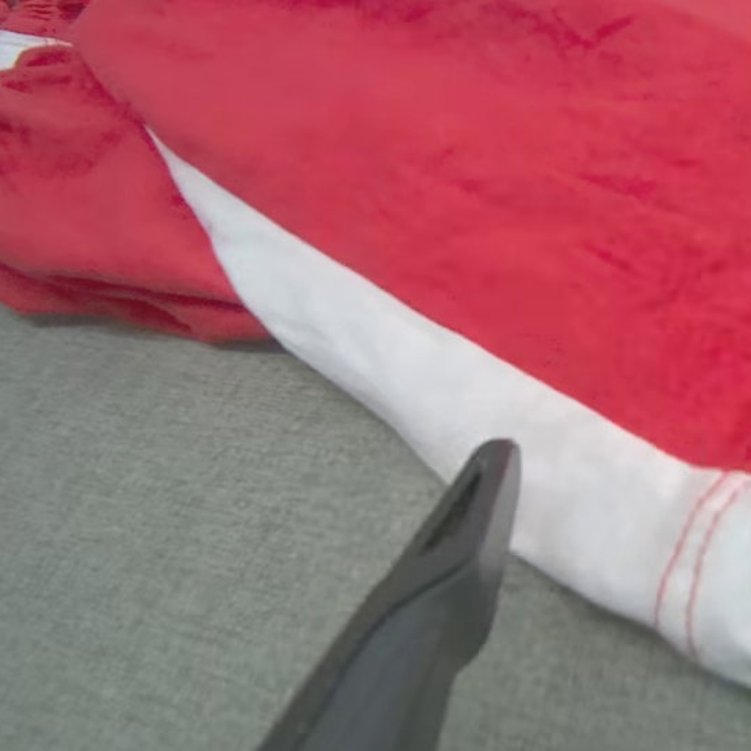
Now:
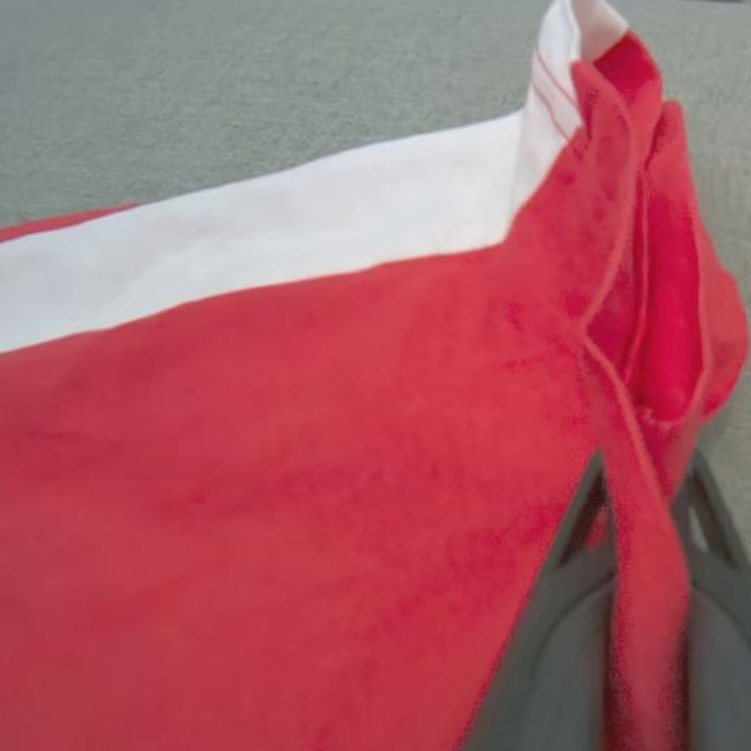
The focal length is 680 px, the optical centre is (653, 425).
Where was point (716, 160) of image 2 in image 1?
out of view
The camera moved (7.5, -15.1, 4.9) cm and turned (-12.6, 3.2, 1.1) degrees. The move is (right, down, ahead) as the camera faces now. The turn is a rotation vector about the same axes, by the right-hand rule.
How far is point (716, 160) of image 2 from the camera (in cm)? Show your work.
In image 1: out of view, so can't triangulate
Depth ≈ 16.3 cm
